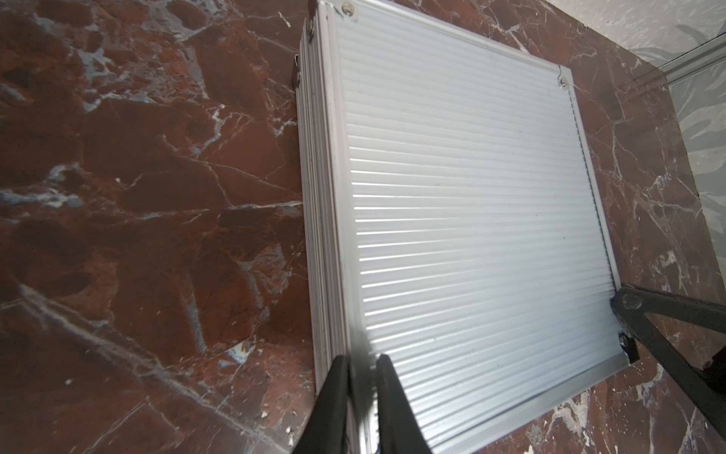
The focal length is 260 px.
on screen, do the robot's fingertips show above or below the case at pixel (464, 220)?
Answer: below
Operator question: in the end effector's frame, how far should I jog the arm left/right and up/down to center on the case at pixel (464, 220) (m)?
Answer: right by 0.053 m / up by 0.031 m
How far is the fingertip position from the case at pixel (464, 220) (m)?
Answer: about 0.082 m
